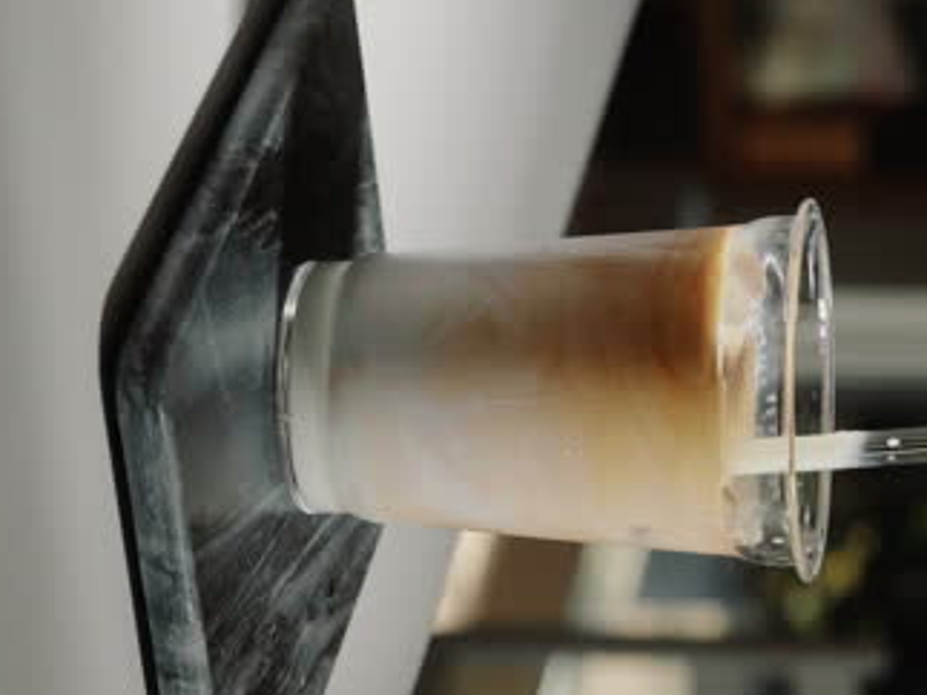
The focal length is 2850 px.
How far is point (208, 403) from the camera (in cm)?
59.5
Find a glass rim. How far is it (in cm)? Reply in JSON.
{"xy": [793, 486], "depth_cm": 61.7}
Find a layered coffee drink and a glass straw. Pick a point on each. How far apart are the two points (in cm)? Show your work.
Layered coffee drink: at (552, 386), depth ~ 62.8 cm
Glass straw: at (876, 446), depth ~ 65.0 cm
Offset in the image plane ~ 7.5 cm
Depth offset = 65.0 - 62.8 = 2.2 cm
Straight-line distance = sqrt(offset in the image plane**2 + depth offset**2) = sqrt(7.5**2 + 2.2**2) = 7.8 cm
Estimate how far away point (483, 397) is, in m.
0.631
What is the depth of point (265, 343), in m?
0.629
